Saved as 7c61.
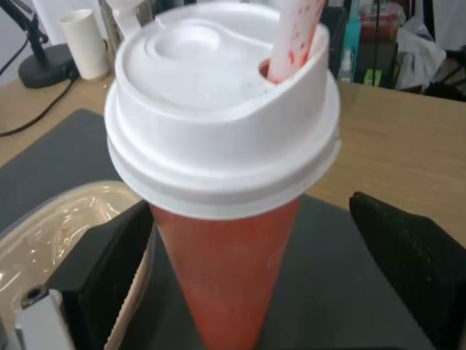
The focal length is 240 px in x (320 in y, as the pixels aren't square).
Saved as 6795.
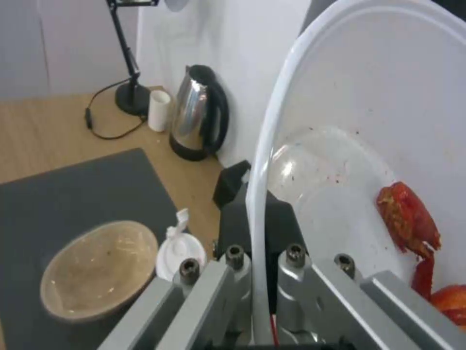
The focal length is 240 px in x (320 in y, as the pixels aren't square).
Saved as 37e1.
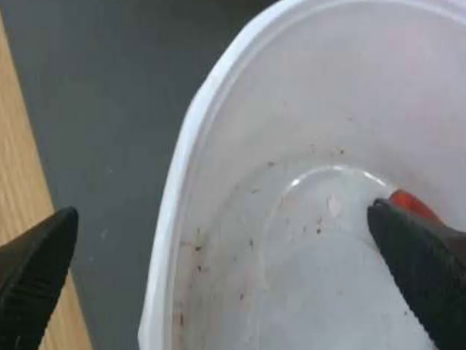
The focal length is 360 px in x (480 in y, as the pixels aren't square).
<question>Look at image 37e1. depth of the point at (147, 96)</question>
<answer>21.7 cm</answer>
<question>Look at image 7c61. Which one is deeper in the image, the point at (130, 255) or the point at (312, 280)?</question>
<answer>the point at (312, 280)</answer>
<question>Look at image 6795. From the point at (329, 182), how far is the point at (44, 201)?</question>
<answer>67.2 cm</answer>
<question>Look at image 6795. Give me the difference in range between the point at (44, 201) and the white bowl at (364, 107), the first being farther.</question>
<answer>39.4 cm</answer>
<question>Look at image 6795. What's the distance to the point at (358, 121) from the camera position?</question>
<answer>18.8 cm</answer>
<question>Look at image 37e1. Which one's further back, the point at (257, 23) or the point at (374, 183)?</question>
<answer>the point at (374, 183)</answer>
